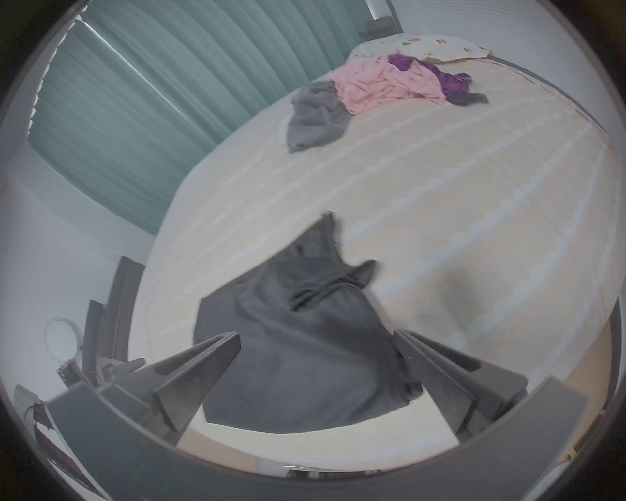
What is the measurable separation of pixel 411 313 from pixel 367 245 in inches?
3.38

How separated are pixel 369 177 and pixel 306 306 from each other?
193 mm

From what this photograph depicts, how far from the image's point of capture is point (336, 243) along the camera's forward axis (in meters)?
0.206

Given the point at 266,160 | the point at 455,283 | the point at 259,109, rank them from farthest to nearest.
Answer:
the point at 259,109 → the point at 266,160 → the point at 455,283

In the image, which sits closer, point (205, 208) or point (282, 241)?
point (282, 241)

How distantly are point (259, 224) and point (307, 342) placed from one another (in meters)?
0.216

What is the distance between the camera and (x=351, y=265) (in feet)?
0.573

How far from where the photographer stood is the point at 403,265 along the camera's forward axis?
159 mm

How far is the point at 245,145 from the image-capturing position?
1.938 feet

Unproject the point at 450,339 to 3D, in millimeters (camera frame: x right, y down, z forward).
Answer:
(119, 77, 112)

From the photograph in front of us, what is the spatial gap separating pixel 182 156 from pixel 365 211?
6.062ft

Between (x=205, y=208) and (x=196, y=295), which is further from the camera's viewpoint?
(x=205, y=208)

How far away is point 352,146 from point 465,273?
0.266 metres

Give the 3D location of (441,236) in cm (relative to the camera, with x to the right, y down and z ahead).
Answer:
(13.3, -1.5, 15.0)

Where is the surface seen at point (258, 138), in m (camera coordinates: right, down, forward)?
(-0.208, -0.431, 0.556)

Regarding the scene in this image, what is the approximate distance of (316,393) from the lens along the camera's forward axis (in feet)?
0.433

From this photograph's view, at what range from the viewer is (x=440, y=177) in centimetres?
17.3

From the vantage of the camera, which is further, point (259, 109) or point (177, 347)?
point (259, 109)

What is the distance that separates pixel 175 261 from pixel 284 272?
1.523ft

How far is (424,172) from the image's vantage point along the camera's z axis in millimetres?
186

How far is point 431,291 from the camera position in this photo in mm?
136

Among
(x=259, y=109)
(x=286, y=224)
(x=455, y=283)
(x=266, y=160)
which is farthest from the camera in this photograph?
(x=259, y=109)

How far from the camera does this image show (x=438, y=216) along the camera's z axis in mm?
159
